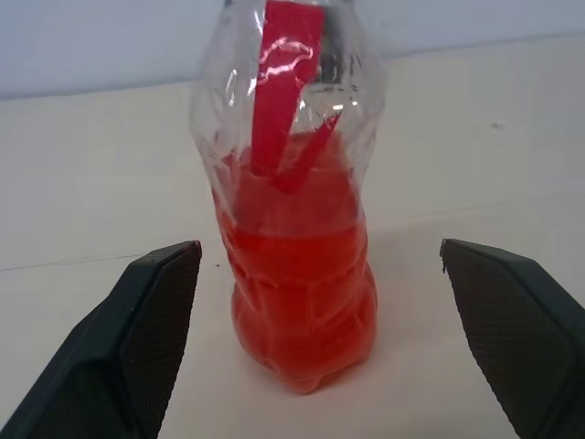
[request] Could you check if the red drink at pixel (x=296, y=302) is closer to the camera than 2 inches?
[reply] No.
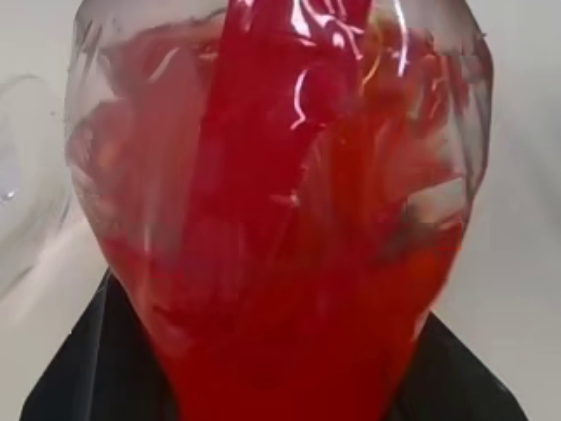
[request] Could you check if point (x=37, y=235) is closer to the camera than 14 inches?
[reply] Yes.
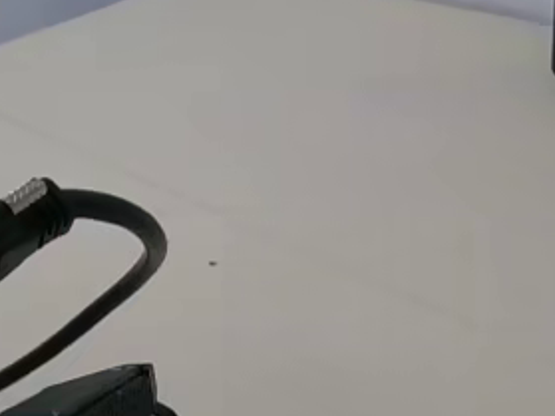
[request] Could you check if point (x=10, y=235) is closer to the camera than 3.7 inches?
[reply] No.
